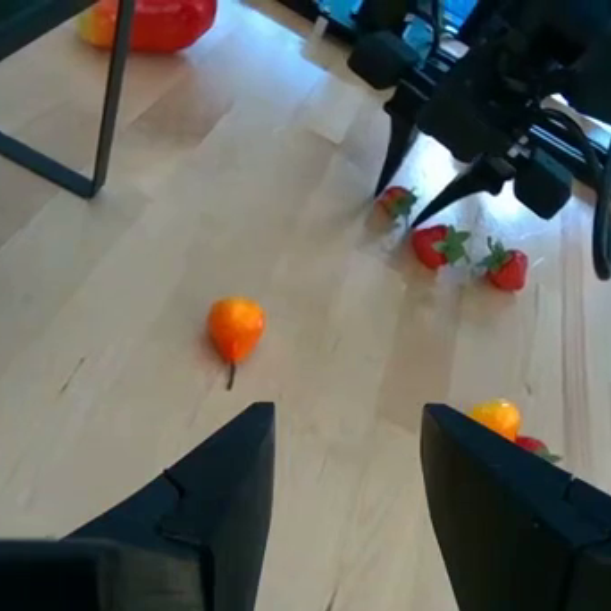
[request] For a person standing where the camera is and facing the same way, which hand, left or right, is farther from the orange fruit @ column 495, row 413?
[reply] Left.
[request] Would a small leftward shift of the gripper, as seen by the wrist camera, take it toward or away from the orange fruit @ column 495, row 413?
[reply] Away from.
